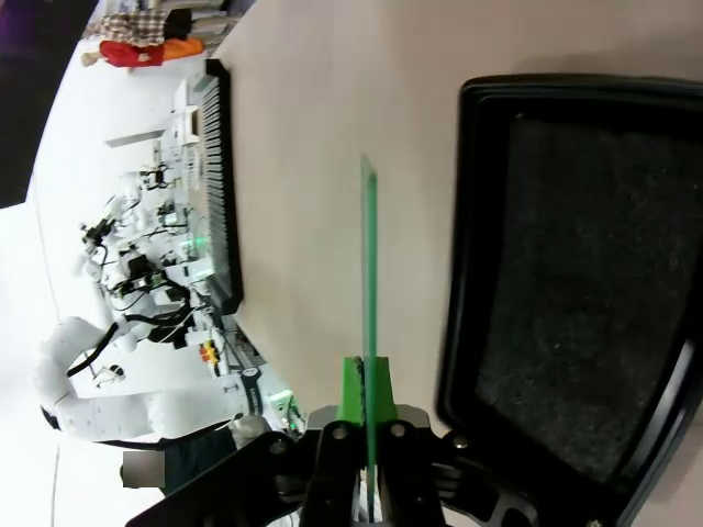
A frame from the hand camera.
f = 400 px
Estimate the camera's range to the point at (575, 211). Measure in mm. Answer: 148 millimetres
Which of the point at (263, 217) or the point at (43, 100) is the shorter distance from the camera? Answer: the point at (43, 100)
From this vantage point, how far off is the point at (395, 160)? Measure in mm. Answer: 275 millimetres
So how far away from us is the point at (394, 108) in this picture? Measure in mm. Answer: 264 millimetres
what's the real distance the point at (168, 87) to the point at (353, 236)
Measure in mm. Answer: 5240 millimetres
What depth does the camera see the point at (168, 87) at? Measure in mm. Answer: 4359 millimetres
